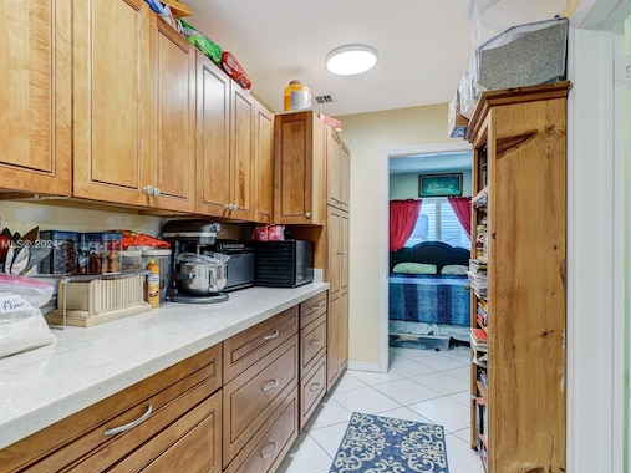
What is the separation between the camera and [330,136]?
2780 mm

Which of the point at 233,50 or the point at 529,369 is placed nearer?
the point at 529,369

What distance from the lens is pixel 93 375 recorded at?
73cm

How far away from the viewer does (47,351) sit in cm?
88

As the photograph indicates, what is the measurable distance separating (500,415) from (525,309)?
44cm

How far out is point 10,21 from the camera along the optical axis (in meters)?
0.89

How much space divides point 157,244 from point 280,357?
0.82 meters

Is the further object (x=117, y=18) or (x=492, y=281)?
(x=492, y=281)

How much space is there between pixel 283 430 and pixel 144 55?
72.1 inches

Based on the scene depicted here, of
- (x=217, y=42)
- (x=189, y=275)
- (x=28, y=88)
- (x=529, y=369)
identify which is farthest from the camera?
(x=217, y=42)

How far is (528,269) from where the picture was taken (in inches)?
56.7

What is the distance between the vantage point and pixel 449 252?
16.0 ft

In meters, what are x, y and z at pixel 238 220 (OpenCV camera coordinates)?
(-0.52, -0.10, 2.27)

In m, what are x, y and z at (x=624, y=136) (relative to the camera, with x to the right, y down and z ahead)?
(1.10, -0.36, 1.31)

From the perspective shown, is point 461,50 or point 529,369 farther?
point 461,50

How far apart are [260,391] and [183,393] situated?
0.56 meters

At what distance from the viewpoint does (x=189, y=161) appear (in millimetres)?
1586

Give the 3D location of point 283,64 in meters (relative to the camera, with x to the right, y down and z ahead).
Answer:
(-0.23, -1.18, 2.41)

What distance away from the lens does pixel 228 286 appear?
2.07 m

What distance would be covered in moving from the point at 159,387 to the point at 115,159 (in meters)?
0.79

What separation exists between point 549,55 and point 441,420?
2.22 meters

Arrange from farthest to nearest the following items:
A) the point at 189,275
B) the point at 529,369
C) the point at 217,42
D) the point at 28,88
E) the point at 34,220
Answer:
1. the point at 217,42
2. the point at 189,275
3. the point at 529,369
4. the point at 34,220
5. the point at 28,88

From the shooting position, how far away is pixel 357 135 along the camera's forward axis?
3.36 meters
